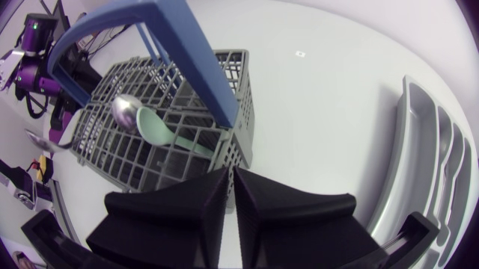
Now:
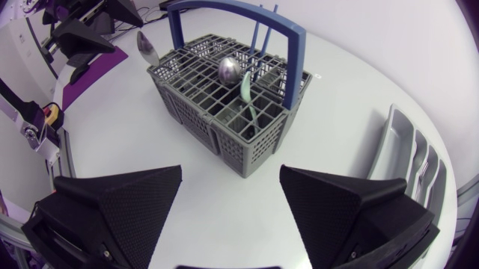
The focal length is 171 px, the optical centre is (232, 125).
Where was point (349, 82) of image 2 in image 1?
[343, 51]
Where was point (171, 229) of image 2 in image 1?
out of view
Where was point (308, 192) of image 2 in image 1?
on the gripper
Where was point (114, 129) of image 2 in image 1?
[89, 175]
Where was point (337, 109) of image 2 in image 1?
[335, 95]
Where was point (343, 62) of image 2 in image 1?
[330, 26]
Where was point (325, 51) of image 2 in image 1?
[306, 18]
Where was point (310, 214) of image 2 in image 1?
on the gripper
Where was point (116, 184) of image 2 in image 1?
on the gripper
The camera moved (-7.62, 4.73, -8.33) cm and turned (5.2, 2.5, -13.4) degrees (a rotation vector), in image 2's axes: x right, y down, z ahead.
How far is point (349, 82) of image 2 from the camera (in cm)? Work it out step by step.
Match in image 1: (343, 51)
Lens distortion: too large to triangulate
Estimated depth: about 38.1 cm
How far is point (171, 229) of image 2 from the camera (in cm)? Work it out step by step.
Match in image 1: out of view, so can't triangulate
Estimated depth: about 21.2 cm
